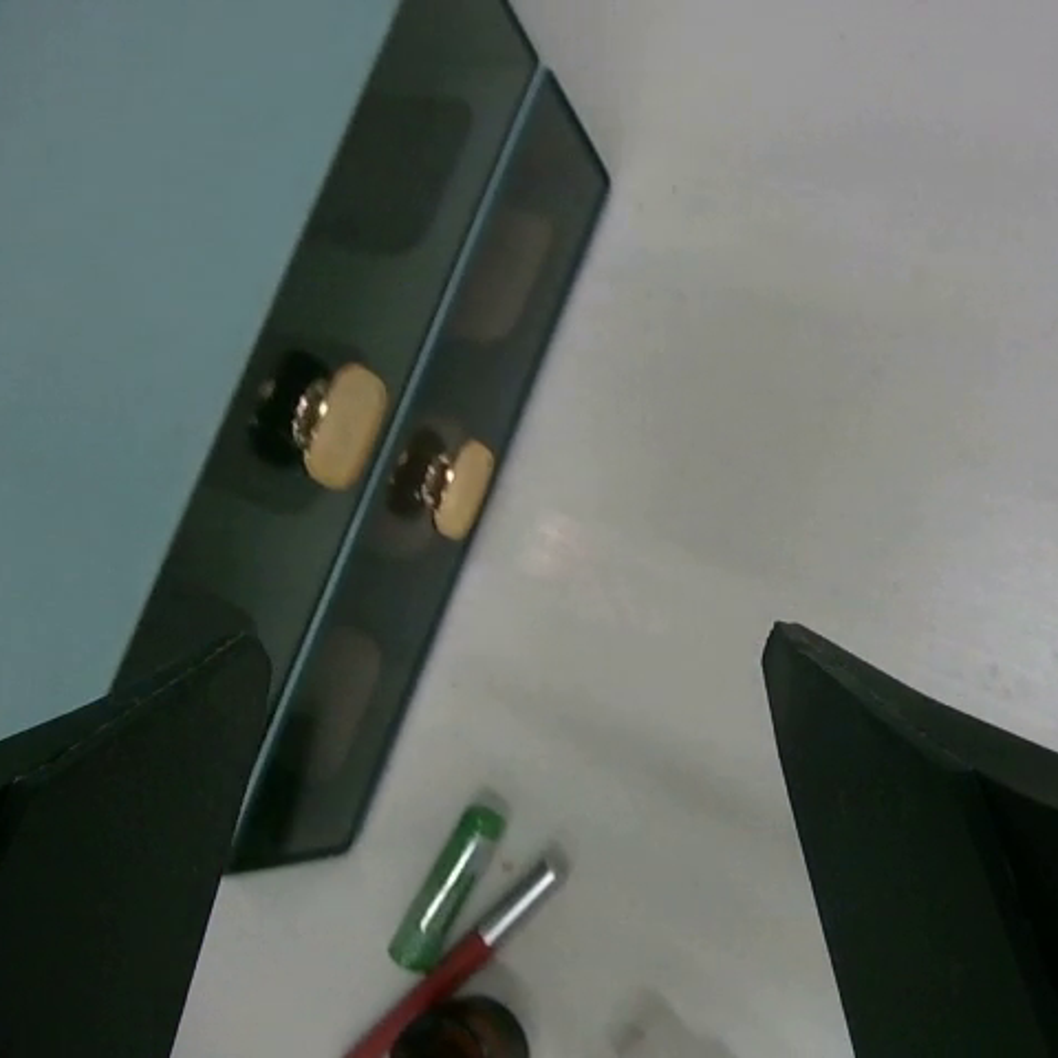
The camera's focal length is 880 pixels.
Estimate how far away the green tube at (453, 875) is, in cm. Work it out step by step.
Actual span ≈ 7.0 cm
Opposite edges: (406, 966), (489, 808)
Span in the image = √((489 - 406)² + (966 - 808)²) = 178 px
Distance = focal length · actual span / span in the image = 880 · 7.0 / 178 = 34.6 cm
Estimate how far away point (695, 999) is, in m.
0.31
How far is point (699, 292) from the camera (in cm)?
38.0
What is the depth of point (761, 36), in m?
0.40
